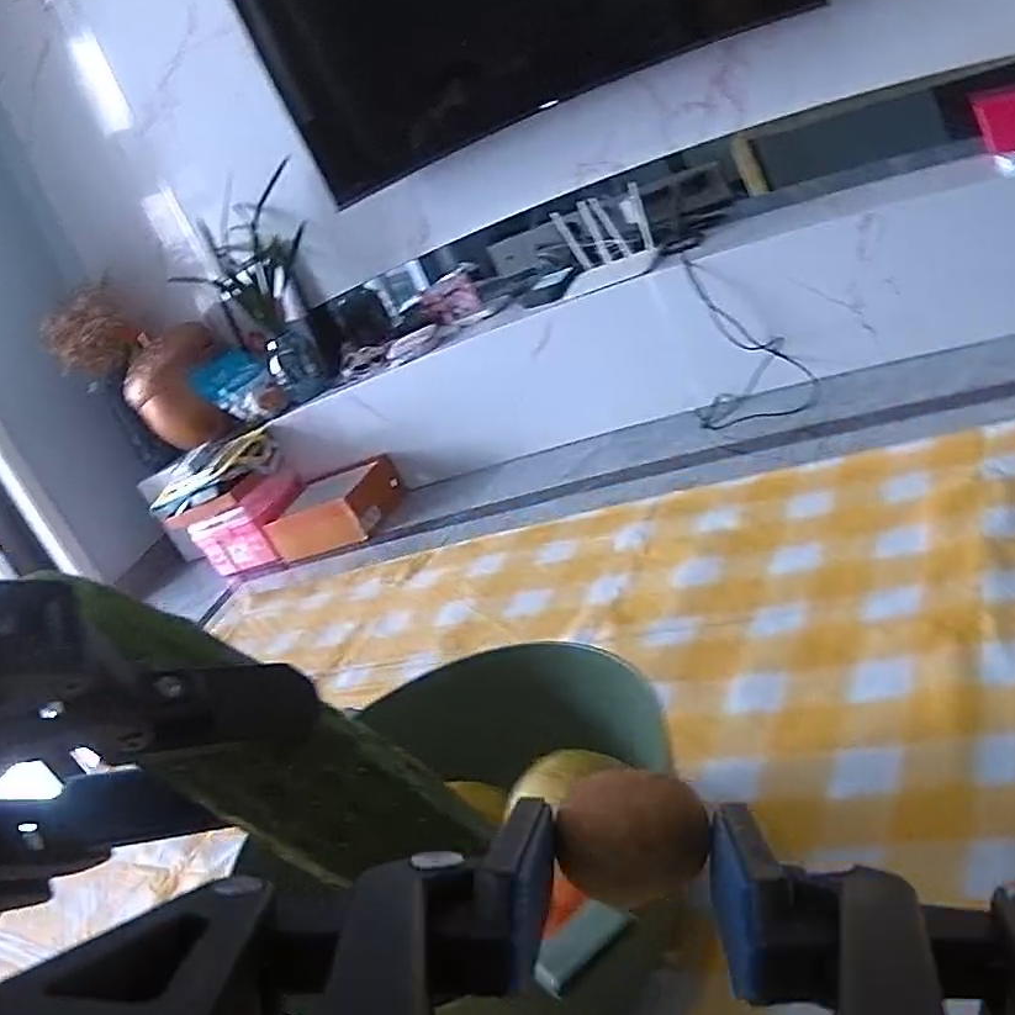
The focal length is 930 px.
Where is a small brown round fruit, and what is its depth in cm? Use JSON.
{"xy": [632, 835], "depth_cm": 13.7}
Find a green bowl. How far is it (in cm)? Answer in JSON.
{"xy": [480, 719], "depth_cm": 42.2}
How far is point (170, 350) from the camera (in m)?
2.265
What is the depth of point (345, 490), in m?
2.109
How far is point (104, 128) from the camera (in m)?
2.077
